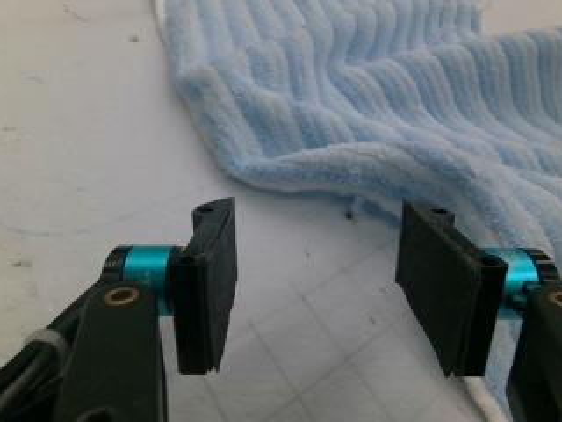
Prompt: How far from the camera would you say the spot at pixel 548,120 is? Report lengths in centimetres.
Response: 22.3 cm

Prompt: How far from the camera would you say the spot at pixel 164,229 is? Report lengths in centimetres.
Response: 13.5 cm

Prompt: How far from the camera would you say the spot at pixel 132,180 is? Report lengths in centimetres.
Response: 14.6 cm

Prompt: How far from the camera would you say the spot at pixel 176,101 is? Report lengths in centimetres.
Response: 18.2 cm

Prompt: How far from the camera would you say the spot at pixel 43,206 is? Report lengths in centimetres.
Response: 13.2 cm

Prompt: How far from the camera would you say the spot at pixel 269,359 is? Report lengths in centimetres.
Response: 11.3 cm

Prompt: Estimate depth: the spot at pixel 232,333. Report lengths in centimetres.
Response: 11.6 cm

